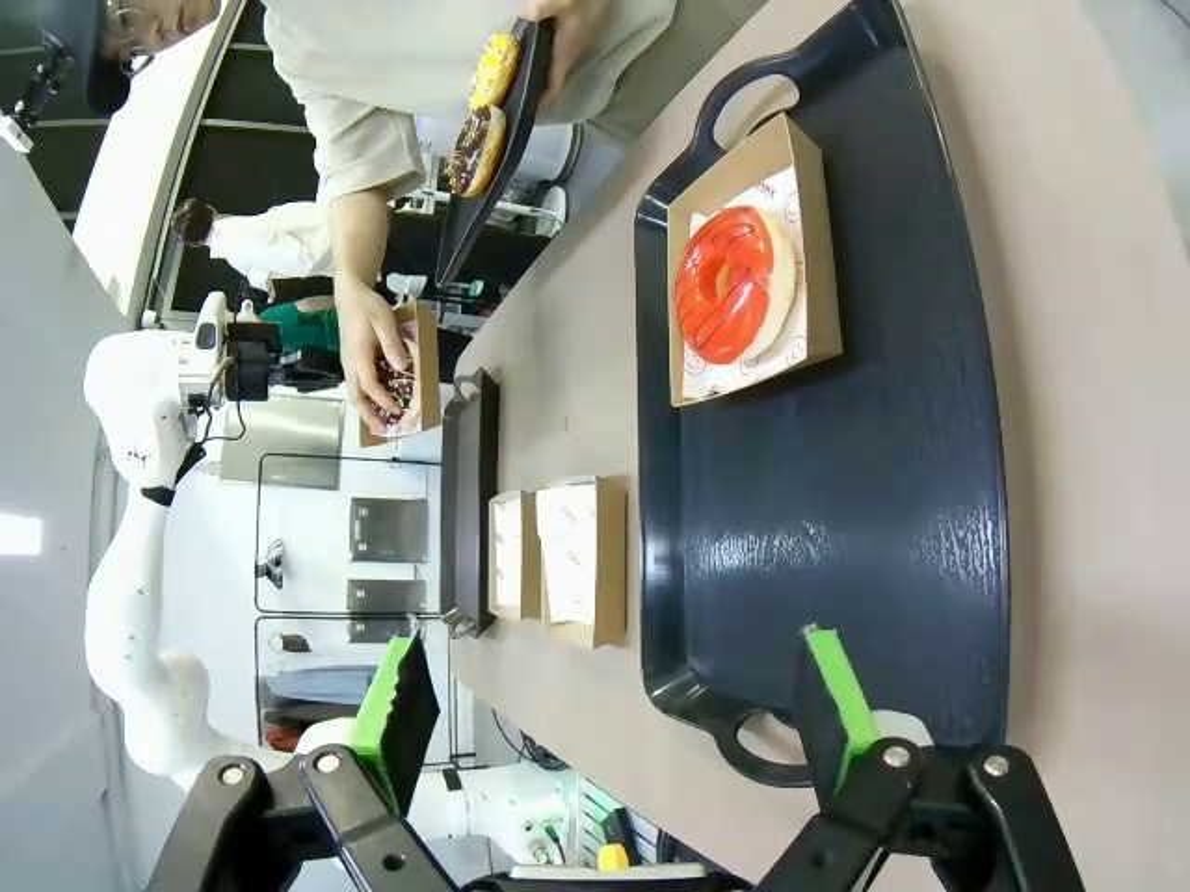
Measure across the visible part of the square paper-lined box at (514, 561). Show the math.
True size ~ 14.6 cm
Edges: (514, 491), (514, 617)
Size in pixels = 617 - 491 = 126 px
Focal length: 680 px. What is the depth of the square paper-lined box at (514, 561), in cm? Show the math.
Depth = focal length * true size / size in pixels = 680 * 14.6 / 126 = 78.8 cm
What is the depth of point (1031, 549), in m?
0.227
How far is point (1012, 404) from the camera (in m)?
0.239
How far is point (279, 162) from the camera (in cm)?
370.5
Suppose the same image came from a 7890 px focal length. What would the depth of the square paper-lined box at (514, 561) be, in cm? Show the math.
Depth = focal length * true size / size in pixels = 7890 * 14.6 / 126 = 914.2 cm
